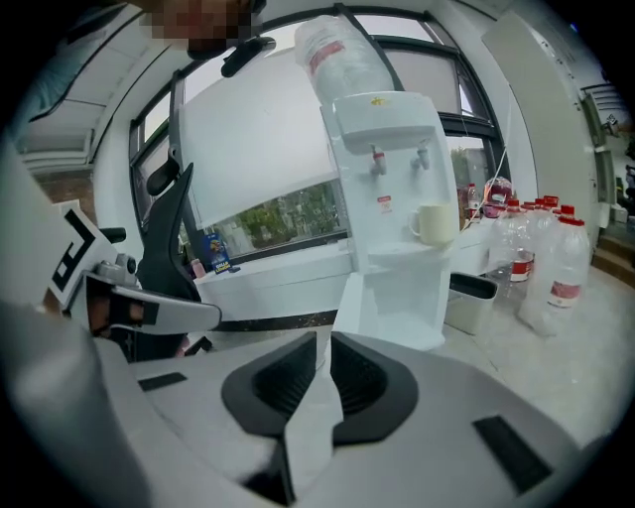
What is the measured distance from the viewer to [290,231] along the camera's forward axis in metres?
1.03

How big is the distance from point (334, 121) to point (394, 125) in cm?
13.7

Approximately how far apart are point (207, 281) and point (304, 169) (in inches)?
37.20

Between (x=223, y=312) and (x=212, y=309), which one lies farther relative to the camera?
(x=223, y=312)

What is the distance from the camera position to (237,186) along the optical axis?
0.93 metres

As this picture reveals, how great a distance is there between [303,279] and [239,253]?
0.72 metres

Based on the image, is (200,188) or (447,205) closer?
(447,205)

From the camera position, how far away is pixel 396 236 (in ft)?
1.21

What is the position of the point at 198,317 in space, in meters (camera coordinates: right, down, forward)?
(-0.119, 0.059, 0.119)

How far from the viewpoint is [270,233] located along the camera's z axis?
1.05m

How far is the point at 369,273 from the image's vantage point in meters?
0.38

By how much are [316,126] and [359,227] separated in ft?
2.82

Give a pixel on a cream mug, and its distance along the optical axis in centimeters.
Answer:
(433, 223), 28.3 centimeters

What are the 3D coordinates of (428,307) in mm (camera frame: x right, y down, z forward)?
(411, 184, 485)

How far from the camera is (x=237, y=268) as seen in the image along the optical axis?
88.7 centimetres

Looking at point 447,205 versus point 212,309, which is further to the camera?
point 447,205

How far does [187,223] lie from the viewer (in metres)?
0.96

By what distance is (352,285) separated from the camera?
0.36m
